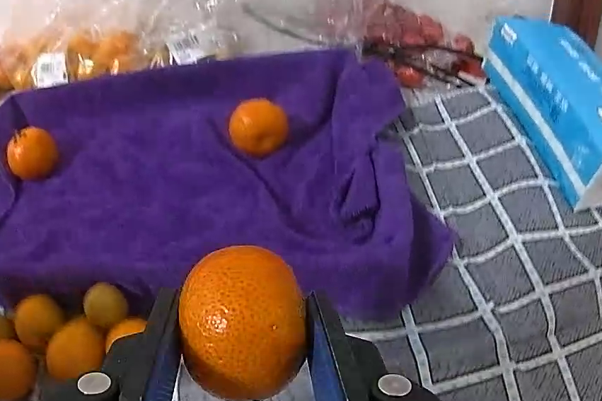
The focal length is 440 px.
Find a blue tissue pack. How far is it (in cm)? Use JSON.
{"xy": [576, 120], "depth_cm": 21.6}
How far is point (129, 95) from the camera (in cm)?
36.8
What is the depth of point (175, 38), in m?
0.38
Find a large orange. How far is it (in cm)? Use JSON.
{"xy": [242, 321], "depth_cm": 9.5}
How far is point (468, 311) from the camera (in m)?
0.20
